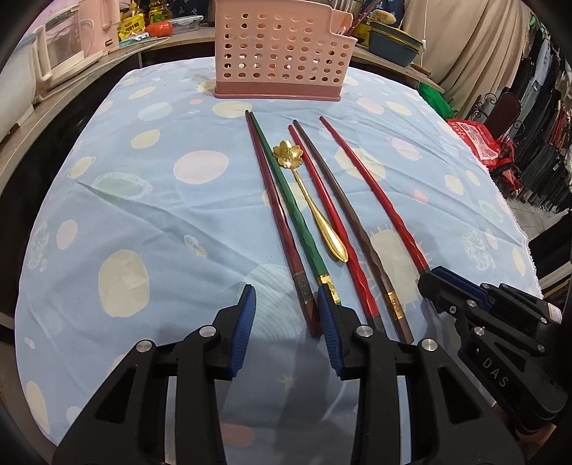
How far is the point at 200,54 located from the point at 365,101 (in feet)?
1.863

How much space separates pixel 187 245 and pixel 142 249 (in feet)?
0.112

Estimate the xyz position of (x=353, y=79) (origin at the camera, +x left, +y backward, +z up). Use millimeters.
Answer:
(-139, -360, 314)

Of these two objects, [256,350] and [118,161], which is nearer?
[256,350]

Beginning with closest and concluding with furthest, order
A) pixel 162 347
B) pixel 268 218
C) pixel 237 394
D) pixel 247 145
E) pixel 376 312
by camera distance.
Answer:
pixel 162 347
pixel 237 394
pixel 376 312
pixel 268 218
pixel 247 145

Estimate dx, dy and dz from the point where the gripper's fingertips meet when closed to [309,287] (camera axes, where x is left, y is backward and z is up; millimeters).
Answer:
(-14, 0, 1)

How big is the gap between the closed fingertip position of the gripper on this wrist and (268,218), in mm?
51

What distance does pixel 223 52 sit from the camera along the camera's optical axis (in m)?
0.194

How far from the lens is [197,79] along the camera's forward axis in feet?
0.922

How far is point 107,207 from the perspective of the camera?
13.7cm

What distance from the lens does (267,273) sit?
5.22 inches

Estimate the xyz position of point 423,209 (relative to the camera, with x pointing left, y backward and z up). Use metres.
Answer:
(-0.134, -0.184, 0.022)

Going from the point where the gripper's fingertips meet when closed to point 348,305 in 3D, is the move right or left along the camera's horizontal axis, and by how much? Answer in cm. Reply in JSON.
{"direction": "right", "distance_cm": 3.9}

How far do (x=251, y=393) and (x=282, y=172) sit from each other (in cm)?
16.2

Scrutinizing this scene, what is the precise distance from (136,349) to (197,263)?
0.240 feet

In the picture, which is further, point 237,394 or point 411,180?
point 411,180

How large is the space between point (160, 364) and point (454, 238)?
0.245m

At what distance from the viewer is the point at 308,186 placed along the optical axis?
0.577 ft

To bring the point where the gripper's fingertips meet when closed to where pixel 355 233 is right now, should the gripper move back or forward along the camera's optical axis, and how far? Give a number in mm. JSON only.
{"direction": "forward", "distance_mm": 27}

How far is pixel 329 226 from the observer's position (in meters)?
0.155

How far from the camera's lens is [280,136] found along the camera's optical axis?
20.8 cm

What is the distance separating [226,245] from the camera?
13.8 centimetres

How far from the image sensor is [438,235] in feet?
0.559

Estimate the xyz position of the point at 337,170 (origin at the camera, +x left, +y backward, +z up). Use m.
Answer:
(-0.047, -0.192, 0.057)

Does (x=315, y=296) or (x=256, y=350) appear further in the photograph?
(x=315, y=296)

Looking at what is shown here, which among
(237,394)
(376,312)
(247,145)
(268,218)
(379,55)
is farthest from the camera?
(379,55)

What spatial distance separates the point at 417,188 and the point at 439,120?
0.321 meters
